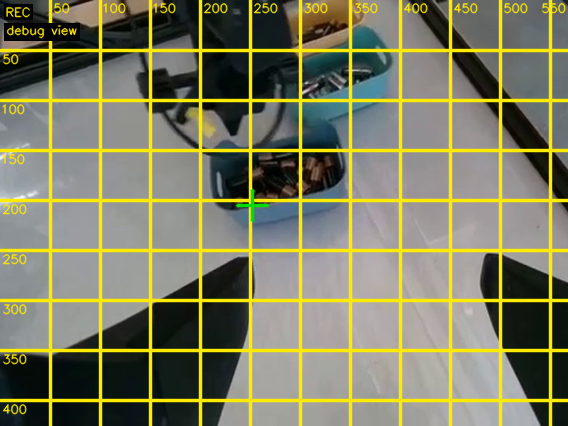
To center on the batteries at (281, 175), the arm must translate left.
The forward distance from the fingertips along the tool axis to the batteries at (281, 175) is 0.378 m.
